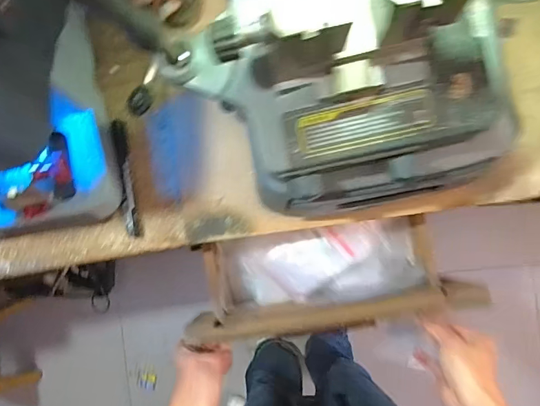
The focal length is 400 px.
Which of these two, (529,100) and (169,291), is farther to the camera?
(169,291)

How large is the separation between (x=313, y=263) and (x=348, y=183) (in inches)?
7.45

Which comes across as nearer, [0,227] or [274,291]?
[0,227]

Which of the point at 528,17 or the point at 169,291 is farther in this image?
the point at 169,291

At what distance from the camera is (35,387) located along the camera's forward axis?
1.126 meters

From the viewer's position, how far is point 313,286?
0.546 m

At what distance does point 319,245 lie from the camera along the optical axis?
0.543 metres

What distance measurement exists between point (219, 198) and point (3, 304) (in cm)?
113.4

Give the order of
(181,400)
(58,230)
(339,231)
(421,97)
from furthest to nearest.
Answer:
(339,231)
(58,230)
(181,400)
(421,97)

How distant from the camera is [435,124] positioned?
0.352m

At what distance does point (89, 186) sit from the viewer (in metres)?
0.422

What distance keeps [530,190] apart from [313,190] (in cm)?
27.1

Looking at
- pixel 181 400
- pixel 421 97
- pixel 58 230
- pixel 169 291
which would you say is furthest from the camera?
pixel 169 291

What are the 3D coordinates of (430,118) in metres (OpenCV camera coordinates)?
(0.122, -0.064, 0.351)

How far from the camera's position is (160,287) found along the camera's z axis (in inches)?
46.62

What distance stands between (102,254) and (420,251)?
400 millimetres

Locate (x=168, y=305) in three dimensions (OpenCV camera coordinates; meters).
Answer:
(-0.317, 0.320, 1.190)

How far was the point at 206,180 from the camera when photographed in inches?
18.81

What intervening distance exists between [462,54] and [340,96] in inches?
3.78

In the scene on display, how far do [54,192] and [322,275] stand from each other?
35.0 cm

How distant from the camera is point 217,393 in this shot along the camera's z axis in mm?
426

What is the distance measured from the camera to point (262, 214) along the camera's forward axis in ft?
1.541

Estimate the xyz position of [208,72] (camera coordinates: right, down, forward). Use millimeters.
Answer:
(-55, -111, 352)
